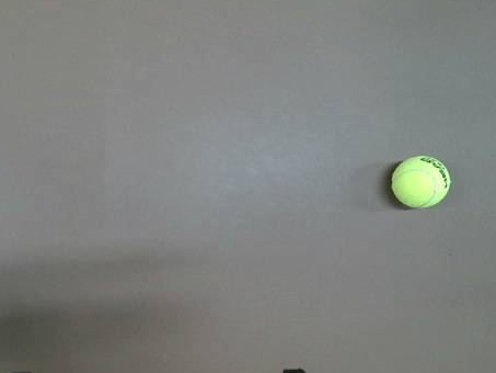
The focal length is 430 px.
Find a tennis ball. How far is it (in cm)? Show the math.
Pixel: (420, 181)
Edges: (421, 156), (421, 207)
Size in pixels = 207 - 156 = 51 px
Actual size ≈ 6.5 cm
Depth = focal length * actual size / size in pixels = 430 * 6.5 / 51 = 54.8 cm
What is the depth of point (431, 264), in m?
0.581
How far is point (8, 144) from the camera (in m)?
0.578
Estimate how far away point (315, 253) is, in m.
0.583
